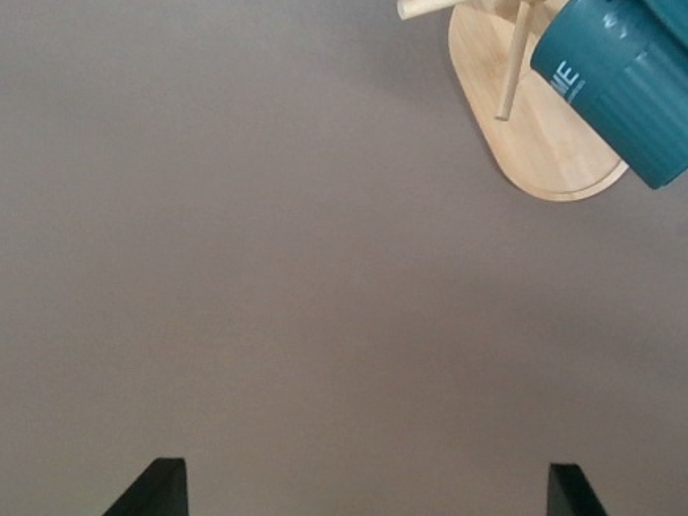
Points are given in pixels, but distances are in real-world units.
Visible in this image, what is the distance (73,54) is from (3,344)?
0.315 m

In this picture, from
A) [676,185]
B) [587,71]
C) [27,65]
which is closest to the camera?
[587,71]

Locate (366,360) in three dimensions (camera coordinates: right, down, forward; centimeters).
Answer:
(2.5, 10.7, 63.6)

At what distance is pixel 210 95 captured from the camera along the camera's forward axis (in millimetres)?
574

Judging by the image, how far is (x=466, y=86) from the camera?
534 mm

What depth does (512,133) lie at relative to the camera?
1.777ft

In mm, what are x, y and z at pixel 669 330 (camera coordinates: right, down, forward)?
(330, 74, 587)

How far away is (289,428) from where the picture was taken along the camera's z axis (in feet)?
2.202

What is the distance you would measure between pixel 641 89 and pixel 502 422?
0.446m

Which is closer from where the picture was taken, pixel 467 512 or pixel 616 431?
pixel 616 431

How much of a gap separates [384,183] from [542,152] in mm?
148

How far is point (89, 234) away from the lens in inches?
24.79

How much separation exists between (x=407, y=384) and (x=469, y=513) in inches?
7.07

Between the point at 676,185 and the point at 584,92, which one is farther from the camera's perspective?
the point at 676,185

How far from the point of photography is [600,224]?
0.564 metres

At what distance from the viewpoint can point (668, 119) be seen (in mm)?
273

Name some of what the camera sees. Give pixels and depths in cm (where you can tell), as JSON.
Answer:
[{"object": "rack", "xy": [523, 73]}, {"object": "cup", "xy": [654, 70], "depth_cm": 27.0}]

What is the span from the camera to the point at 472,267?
0.593 metres
